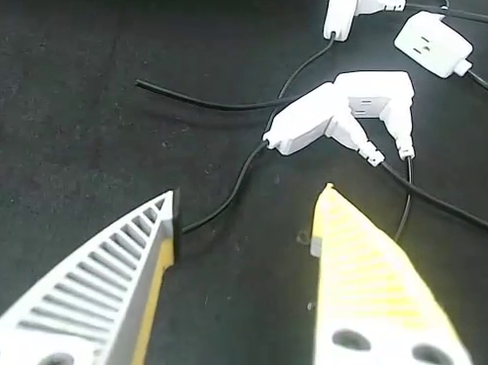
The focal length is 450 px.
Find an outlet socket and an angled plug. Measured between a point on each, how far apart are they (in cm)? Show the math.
Outlet socket: pixel (431, 43), depth: about 33.5 cm
Angled plug: pixel (343, 0), depth: about 34.3 cm
Offset in the image plane: about 7.0 cm
Depth offset = 34.3 - 33.5 = 0.8 cm
Total distance = sqrt(offset in the image plane^2 + depth offset^2) = sqrt(7.0^2 + 0.8^2) = 7.0 cm
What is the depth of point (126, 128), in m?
0.285
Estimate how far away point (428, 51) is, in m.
0.339
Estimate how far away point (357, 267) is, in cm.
9.7
